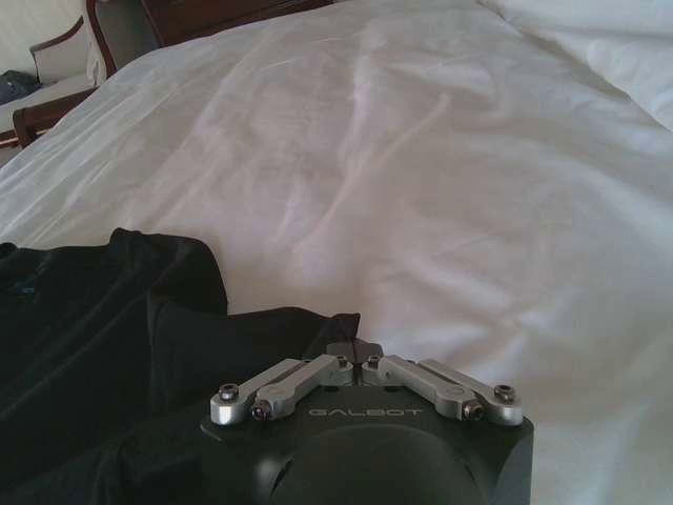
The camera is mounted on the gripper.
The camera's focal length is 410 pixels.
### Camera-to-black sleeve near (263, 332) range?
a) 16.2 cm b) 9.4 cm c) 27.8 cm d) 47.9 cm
c

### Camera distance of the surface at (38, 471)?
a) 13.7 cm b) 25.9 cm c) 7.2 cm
b

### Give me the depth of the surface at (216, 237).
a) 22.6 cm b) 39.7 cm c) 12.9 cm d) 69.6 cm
b

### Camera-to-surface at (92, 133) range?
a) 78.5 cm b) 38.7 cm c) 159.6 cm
a

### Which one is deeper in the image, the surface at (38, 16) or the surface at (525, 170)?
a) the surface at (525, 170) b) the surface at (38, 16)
b

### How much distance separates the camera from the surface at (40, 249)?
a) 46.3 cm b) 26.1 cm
a

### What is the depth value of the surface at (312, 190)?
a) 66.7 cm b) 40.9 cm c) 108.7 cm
b

